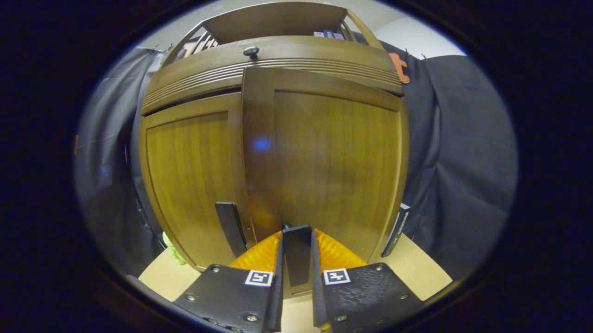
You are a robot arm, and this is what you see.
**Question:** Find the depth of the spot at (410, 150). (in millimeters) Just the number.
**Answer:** 610

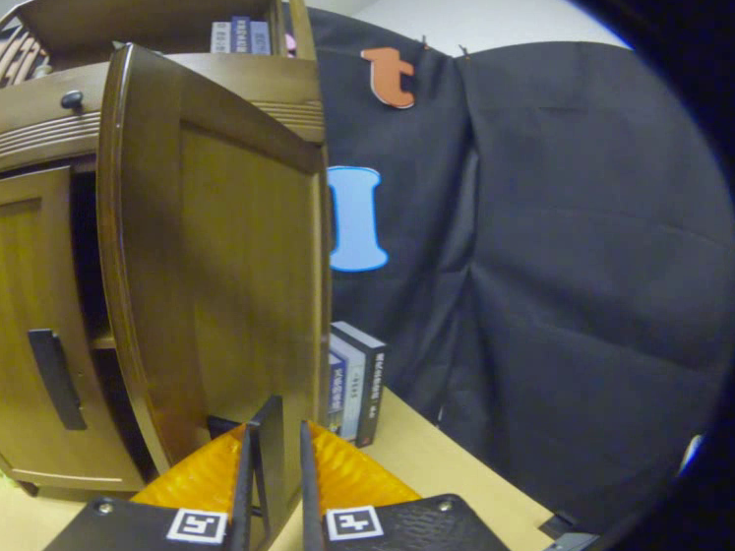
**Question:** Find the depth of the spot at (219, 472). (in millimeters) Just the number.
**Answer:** 82

